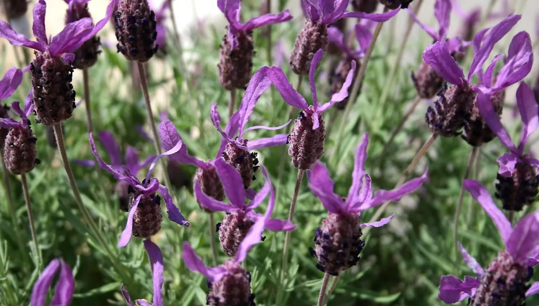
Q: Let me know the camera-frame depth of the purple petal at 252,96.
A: 0.257 meters
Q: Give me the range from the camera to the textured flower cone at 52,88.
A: 0.260 meters
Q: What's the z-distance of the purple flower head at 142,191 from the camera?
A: 0.257 meters
